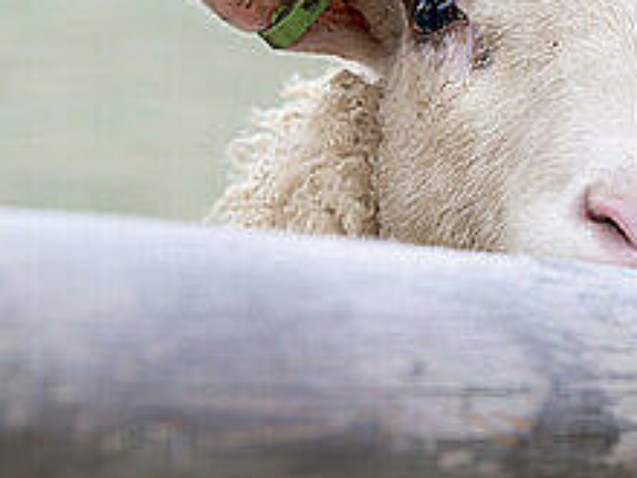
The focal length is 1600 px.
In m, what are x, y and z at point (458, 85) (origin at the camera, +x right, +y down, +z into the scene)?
(0.20, -0.22, 2.29)

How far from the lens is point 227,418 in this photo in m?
1.07

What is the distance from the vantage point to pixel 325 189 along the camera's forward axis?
2.53 m

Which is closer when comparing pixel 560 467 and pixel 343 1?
pixel 560 467

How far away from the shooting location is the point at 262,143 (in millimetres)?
2831

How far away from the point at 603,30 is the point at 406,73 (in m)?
0.37

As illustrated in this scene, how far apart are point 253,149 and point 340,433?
192 cm

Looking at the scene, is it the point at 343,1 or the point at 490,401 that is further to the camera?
the point at 343,1

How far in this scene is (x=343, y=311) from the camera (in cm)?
112

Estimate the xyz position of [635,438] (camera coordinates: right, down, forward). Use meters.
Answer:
(0.24, 0.15, 1.21)

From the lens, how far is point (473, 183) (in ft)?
7.23

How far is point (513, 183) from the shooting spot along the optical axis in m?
2.08

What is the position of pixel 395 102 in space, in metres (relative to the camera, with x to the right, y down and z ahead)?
(0.12, -0.21, 2.46)

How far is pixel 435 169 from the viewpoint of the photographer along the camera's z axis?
2.30 metres

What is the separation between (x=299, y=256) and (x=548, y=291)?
0.21 m

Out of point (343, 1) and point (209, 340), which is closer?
point (209, 340)

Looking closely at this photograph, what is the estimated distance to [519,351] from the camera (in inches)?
45.9

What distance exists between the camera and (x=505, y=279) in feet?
3.95

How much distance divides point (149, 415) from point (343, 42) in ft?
5.25

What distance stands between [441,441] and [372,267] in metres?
0.13
